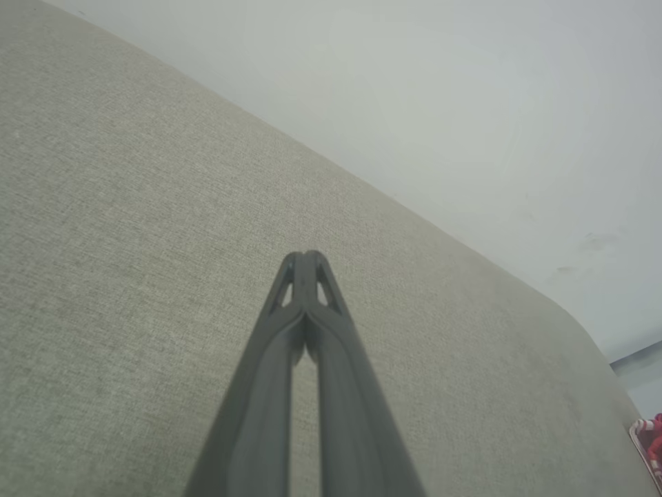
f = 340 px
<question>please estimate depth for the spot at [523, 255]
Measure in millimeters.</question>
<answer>The spot at [523, 255] is at a depth of 832 mm.</answer>
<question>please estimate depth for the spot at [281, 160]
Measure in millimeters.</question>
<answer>The spot at [281, 160] is at a depth of 398 mm.</answer>
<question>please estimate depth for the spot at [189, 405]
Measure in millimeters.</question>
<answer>The spot at [189, 405] is at a depth of 178 mm.</answer>
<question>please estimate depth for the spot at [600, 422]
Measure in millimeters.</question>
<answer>The spot at [600, 422] is at a depth of 425 mm.</answer>
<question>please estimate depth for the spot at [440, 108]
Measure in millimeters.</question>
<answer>The spot at [440, 108] is at a depth of 611 mm.</answer>
